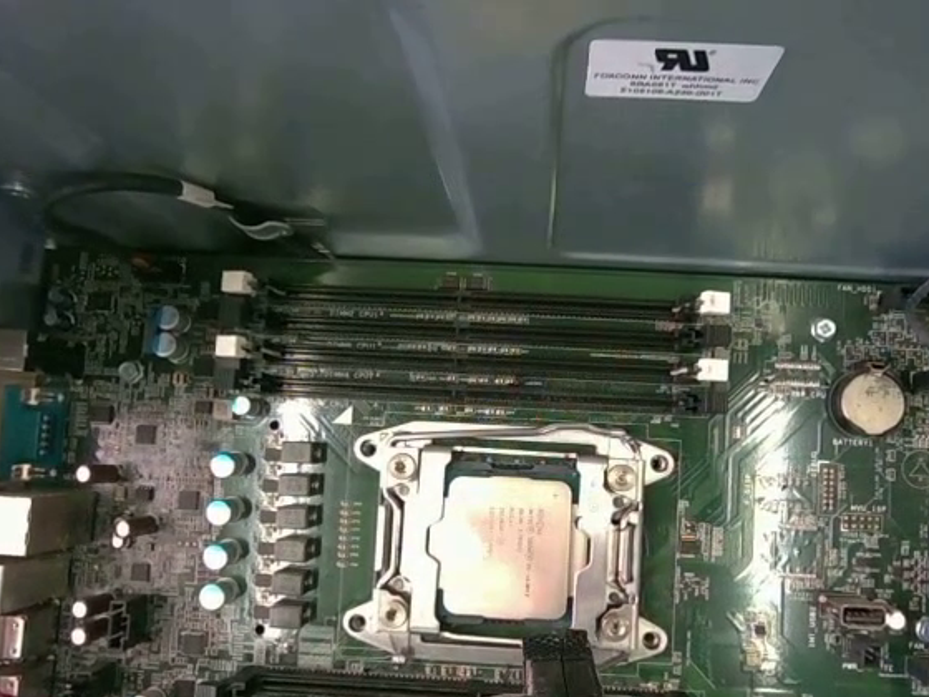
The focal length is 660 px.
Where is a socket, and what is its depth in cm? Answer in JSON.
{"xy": [510, 453], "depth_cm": 21.0}
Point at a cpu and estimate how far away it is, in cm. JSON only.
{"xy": [503, 550], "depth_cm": 20.3}
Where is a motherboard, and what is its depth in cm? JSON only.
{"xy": [790, 498], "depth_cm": 21.1}
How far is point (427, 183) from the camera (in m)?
0.162
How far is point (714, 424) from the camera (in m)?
0.213
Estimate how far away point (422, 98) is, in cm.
12.3
